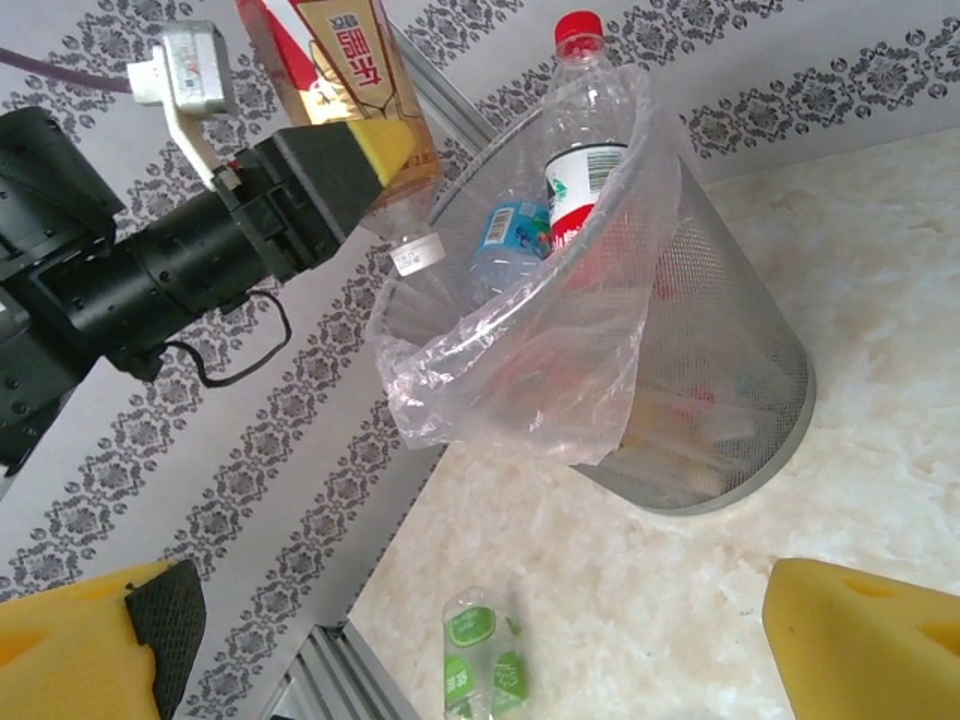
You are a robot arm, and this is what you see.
Sideways move to line up with the red bottle at (332, 53), please. 7.4 centimeters left
Sideways move to line up with the bin at (735, 347), please. 17.4 centimeters right
To center the gripper's aim on the red bottle at (332, 53), which vertical direction in the camera picture? up
Distance from the jaw tips to the bin at (735, 347) along the approach axis? approx. 29.7 centimeters
What is the remaining forward travel for the fingers to reach the red bottle at (332, 53)? approx. 26.7 centimeters
